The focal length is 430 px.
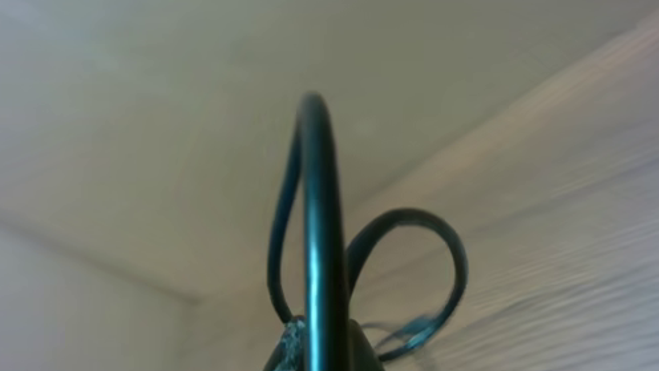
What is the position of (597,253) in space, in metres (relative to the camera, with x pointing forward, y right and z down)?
(0.368, 0.232, 0.059)

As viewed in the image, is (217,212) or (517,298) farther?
(217,212)

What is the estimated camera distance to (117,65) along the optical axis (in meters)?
0.571

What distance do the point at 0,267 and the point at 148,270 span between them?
1.058 ft

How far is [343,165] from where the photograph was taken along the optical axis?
2.203ft

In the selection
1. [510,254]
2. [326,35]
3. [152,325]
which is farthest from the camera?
[152,325]

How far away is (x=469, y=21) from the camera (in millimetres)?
460

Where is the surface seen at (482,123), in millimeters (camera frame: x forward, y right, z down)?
(567, 203, -83)

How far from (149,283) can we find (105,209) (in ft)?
1.252

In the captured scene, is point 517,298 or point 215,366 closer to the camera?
point 517,298

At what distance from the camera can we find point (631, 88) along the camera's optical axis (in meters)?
0.412

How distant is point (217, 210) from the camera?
826 millimetres

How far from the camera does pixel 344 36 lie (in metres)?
0.494

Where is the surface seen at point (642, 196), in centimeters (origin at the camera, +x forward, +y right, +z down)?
(35.8, 26.4, 0.9)

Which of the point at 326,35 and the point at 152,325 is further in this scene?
the point at 152,325

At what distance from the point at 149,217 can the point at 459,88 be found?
2.186ft

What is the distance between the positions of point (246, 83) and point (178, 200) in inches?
13.69

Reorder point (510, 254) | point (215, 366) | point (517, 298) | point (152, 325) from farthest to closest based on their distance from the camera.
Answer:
1. point (152, 325)
2. point (215, 366)
3. point (510, 254)
4. point (517, 298)

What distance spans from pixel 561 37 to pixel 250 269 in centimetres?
78.8

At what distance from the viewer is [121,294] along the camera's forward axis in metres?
1.152

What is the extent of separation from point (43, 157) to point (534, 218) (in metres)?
0.806

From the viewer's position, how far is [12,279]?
40.23 inches

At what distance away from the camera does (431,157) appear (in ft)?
2.062
